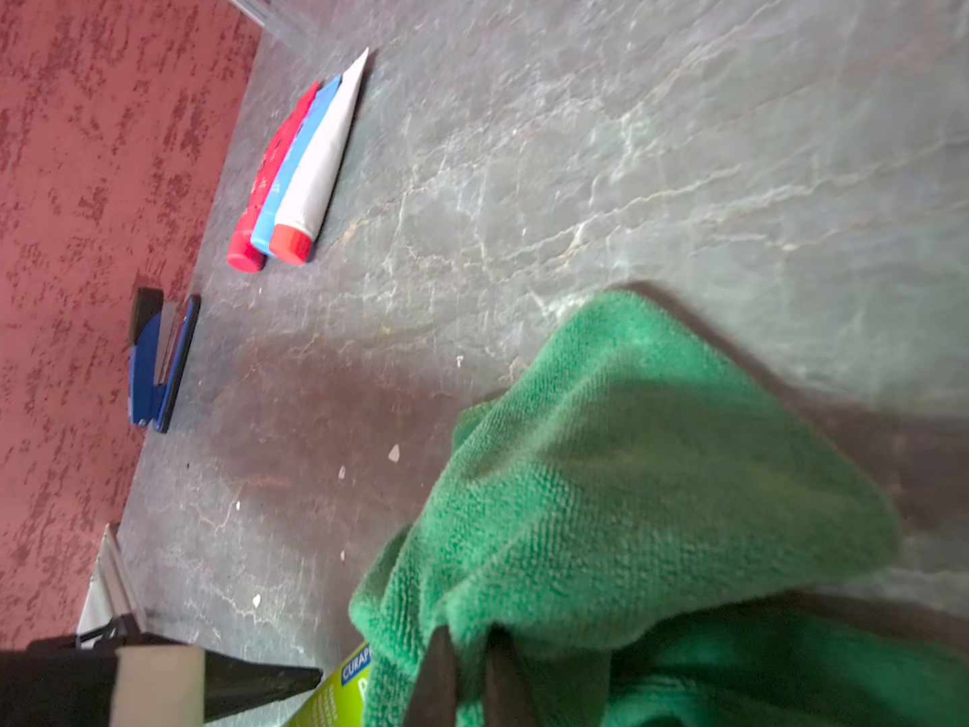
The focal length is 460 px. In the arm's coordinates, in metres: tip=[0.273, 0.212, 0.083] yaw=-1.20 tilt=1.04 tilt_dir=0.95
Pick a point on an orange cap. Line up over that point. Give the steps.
Orange cap: at (289, 243)
Going straight down, the gripper lands at: (627, 629)
Error right in the image: about -0.222 m
Error up in the image: about 0.228 m
Image right, in the arm's axes = (cos(yaw), sin(yaw)) = (cos(-1.20), sin(-1.20)) = (0.362, -0.932)
Image up, in the arm's axes = (-sin(yaw), cos(yaw)) = (0.932, 0.362)
Move = error right * image right + error up * image up = -0.222 * (0.362, -0.932) + 0.228 * (0.932, 0.362) = (0.132, 0.289) m
New position = tip + move = (0.273, 0.212) + (0.132, 0.289) = (0.405, 0.501) m
Distance to move = sqrt(0.132^2 + 0.289^2) = 0.318 m
Lined up before the move (within 0.02 m)? 0.318 >= 0.02, so no
